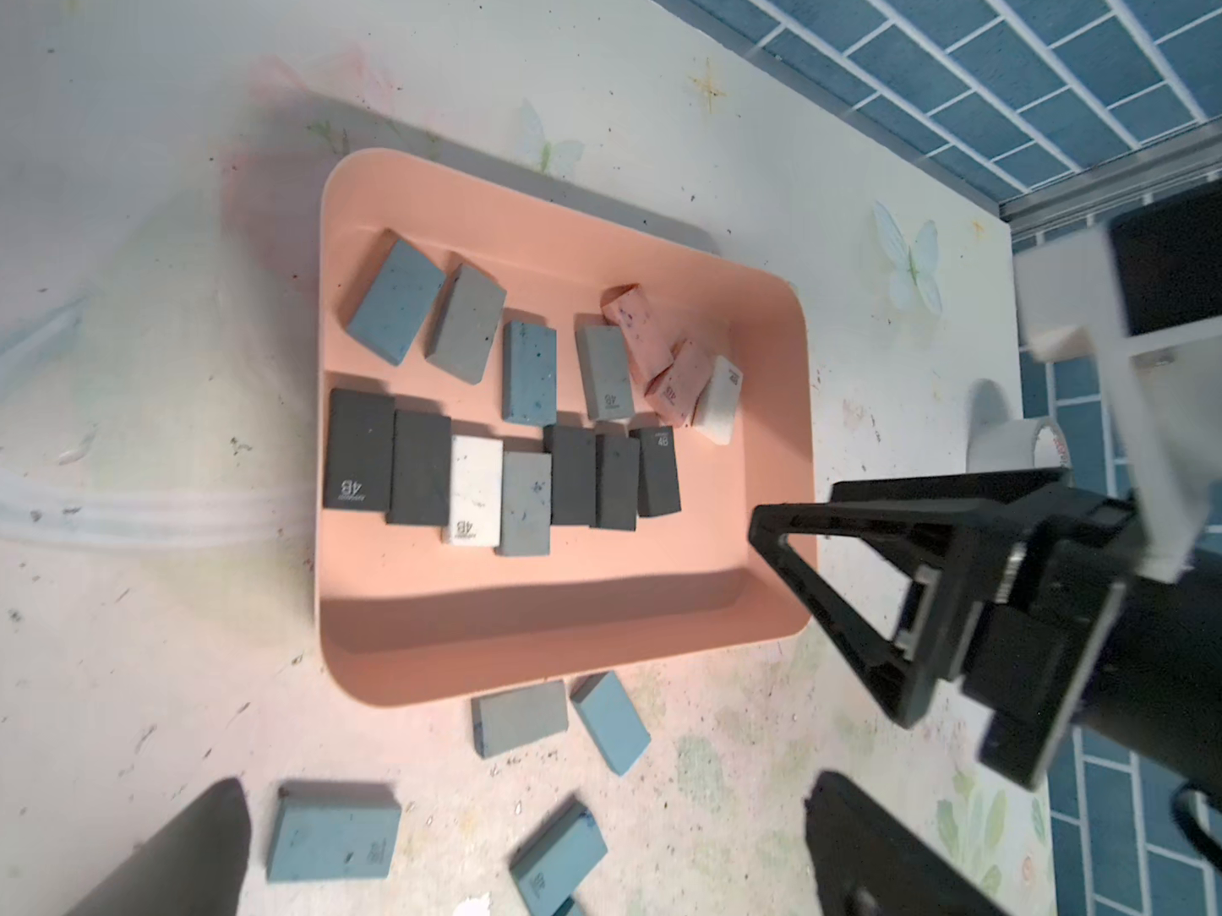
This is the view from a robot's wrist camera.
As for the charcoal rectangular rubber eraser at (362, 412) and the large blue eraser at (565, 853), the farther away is the large blue eraser.
